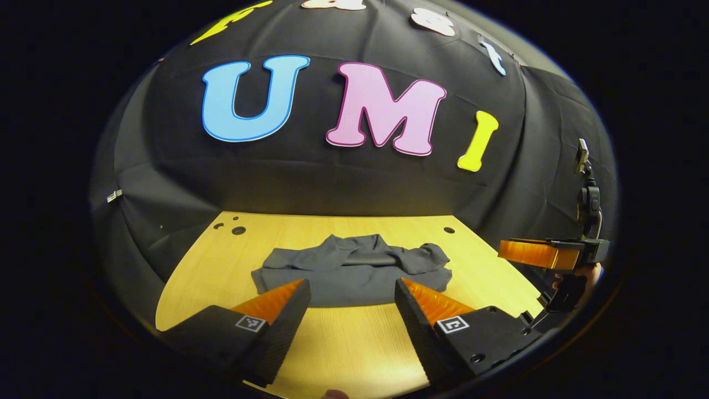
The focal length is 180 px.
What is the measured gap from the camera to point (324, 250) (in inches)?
19.66

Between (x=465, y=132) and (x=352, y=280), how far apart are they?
69.4cm

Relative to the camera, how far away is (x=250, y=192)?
1.844ft

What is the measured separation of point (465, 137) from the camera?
541 mm

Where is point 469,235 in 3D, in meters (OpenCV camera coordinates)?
(0.540, 0.162, 0.684)

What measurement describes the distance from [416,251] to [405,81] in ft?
2.023

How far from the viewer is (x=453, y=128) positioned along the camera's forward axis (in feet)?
1.690

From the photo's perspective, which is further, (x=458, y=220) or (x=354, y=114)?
(x=458, y=220)

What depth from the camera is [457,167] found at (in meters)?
0.615

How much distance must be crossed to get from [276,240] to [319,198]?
0.739 feet

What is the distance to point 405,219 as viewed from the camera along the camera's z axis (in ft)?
2.436

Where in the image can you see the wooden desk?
[354, 343]

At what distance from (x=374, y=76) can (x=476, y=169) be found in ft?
1.946

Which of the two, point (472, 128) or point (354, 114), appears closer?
point (354, 114)

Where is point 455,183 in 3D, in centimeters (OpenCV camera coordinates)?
(43.3, -10.5, 66.4)

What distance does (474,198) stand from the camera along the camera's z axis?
0.738 m

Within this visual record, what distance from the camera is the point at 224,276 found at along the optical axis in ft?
1.109

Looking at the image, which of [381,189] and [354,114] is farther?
[381,189]
